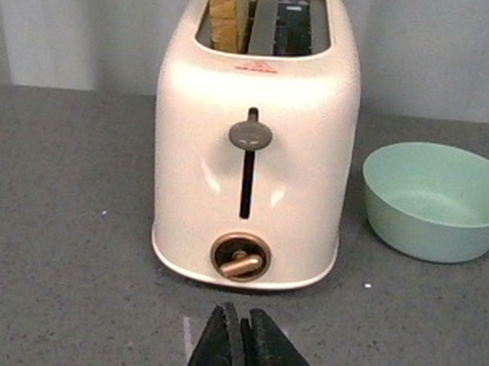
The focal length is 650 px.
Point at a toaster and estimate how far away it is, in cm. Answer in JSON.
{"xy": [254, 124], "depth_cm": 35.2}
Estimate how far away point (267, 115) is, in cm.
36.2
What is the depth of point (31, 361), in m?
0.395
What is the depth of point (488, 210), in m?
0.509
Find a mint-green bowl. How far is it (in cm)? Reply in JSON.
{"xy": [441, 202], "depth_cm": 54.3}
